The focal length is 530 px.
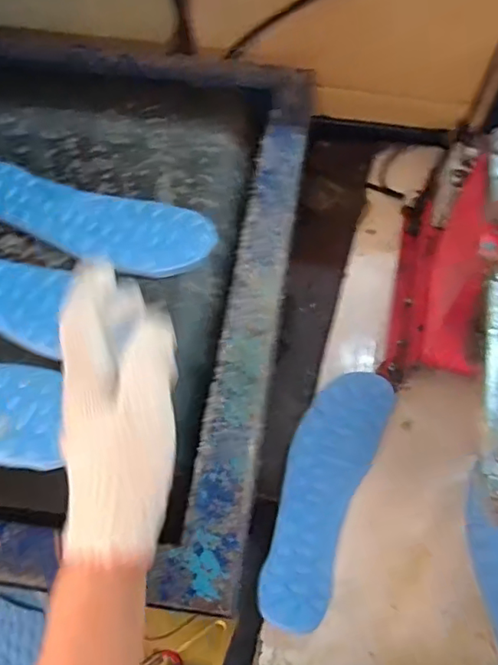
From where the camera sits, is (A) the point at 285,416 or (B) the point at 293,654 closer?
(B) the point at 293,654

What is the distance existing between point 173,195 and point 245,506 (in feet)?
1.087

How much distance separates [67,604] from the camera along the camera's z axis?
259 mm

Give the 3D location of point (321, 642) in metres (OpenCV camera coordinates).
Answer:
(0.064, 0.276, 0.432)

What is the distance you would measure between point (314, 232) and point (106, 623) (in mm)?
545

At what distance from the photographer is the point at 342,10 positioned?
628 mm

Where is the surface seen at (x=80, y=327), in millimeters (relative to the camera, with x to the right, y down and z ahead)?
(-90, 1, 298)

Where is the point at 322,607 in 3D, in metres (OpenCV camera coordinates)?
(0.067, 0.251, 0.445)

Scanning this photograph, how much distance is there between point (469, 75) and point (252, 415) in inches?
17.35

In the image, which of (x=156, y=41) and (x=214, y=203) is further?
(x=156, y=41)

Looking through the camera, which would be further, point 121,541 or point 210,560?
point 210,560

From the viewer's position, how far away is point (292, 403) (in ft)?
1.856

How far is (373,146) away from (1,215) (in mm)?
475

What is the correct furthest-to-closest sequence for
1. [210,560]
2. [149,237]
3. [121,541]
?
[149,237] → [210,560] → [121,541]

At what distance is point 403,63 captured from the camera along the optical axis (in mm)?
634

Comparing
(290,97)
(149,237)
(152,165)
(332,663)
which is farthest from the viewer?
(290,97)

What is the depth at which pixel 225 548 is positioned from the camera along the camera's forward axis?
1.237 feet

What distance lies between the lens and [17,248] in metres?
0.545

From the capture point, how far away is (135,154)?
1.984ft

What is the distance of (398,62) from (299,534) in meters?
0.520

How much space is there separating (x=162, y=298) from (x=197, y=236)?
0.076 m

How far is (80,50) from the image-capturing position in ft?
2.290

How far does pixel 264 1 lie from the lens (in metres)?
0.638
